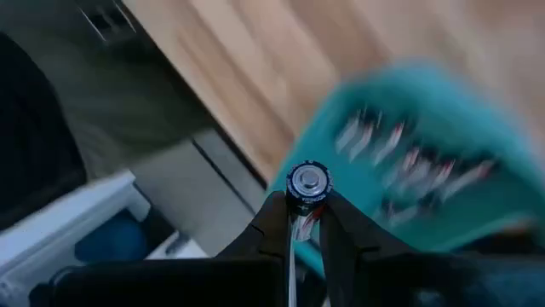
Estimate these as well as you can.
- I'd like to know which is nearer the camera: the spot at [393, 21] or the spot at [410, 150].
a) the spot at [410, 150]
b) the spot at [393, 21]
- b) the spot at [393, 21]
- Work out how far the spot at [232, 73] is from the camera's viewpoint.
a) 12.3 inches
b) 22.9 inches
- a) 12.3 inches
- Camera-to-spot at [441, 148] range?
a) 14.3 inches
b) 5.5 inches
c) 3.4 inches
d) 8.8 inches
- d) 8.8 inches
- Check whether the distance from the camera to the spot at [507, 90] exceeds 20 inches.
a) No
b) Yes
- a) No
